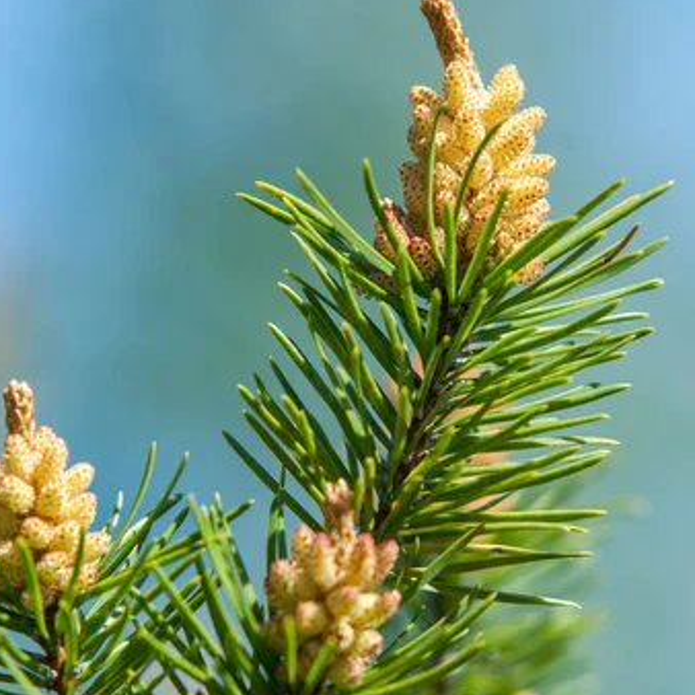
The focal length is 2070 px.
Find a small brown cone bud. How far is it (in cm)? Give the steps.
Location: (33, 508)
Opposite edges: (15, 381), (48, 605)
Apparent size = sqrt((48 - 15)**2 + (605 - 381)**2) = 226 px
Actual size ~ 3.5 cm
Depth = focal length * actual size / apparent size = 2070 * 3.5 / 226 = 32.1 cm
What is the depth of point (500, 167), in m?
0.339
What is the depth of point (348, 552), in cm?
29.5
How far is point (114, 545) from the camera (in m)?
0.336
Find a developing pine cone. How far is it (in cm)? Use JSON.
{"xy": [459, 153], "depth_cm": 34.1}
